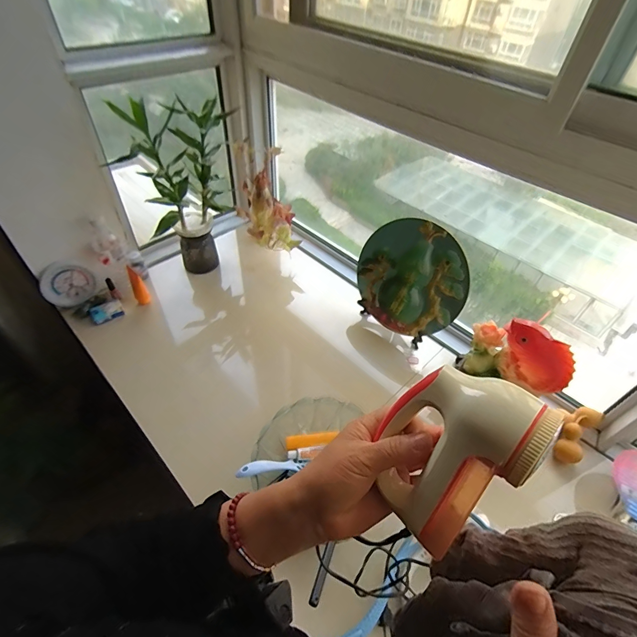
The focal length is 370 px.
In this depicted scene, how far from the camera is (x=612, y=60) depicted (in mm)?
524

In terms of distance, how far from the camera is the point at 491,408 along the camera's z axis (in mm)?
234

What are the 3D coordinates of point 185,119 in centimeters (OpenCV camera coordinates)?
(-33.1, -49.4, 91.0)

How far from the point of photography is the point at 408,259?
88.3cm

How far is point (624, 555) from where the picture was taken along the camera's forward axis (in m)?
0.221

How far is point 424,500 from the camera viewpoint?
0.261 meters

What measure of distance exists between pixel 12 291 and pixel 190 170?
668mm

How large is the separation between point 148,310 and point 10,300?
0.446 m

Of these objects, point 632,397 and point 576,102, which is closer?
point 576,102

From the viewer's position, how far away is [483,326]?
766 millimetres

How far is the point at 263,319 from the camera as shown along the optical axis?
1477mm

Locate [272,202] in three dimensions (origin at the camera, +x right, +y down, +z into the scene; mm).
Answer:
(-137, -346, 1090)

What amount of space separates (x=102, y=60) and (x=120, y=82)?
6.6 cm

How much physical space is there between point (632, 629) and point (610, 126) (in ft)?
2.003

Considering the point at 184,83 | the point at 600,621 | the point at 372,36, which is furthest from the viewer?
the point at 184,83

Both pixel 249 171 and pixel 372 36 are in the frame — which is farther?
pixel 249 171

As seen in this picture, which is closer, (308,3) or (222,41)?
(308,3)

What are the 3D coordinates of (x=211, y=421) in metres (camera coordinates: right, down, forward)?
(-0.313, 0.302, 1.070)

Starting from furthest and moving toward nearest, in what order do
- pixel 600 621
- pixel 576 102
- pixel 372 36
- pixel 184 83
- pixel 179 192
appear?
pixel 184 83 > pixel 179 192 > pixel 372 36 > pixel 576 102 > pixel 600 621

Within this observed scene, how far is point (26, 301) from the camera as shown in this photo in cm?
113.0

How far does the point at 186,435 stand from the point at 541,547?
38.18 inches

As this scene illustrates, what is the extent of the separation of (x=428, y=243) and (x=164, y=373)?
2.556ft

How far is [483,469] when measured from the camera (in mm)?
235
